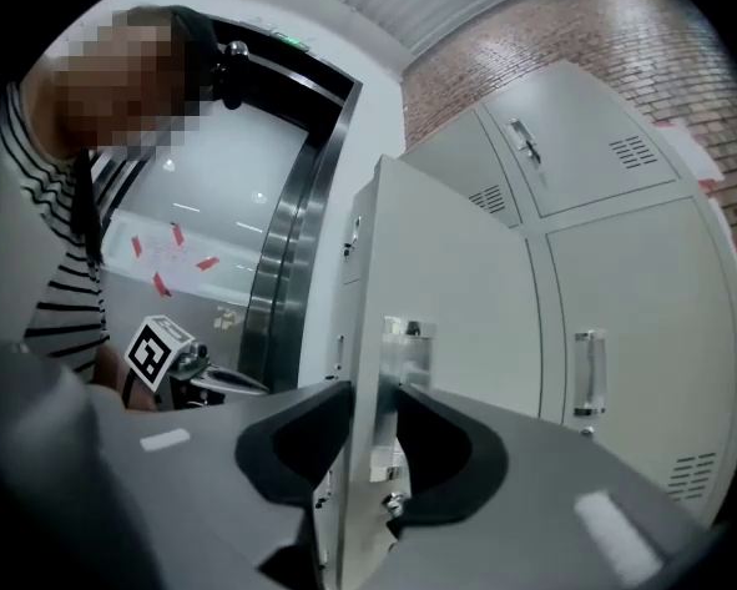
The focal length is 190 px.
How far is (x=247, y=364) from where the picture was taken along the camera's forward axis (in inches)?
25.22

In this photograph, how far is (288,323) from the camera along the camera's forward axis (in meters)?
0.568

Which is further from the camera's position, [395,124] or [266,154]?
[395,124]

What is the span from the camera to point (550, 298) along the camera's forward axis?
19.0 centimetres

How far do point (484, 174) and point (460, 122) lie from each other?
23.7cm

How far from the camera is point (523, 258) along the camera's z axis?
0.662 feet

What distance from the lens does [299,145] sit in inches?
36.92

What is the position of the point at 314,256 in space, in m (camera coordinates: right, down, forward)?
(-0.192, -0.138, 0.656)

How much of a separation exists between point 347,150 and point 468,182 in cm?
87.8

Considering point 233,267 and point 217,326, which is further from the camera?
point 233,267

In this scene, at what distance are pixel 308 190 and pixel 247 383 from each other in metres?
0.789

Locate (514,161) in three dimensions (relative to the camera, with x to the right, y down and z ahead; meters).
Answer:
(0.274, -0.254, 0.252)

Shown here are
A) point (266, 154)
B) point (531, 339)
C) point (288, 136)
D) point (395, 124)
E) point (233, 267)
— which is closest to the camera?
point (531, 339)

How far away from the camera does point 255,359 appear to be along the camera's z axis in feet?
2.164

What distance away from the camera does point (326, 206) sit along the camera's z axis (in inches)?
28.17

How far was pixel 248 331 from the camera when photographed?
2.190ft

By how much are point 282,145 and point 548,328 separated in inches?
54.05
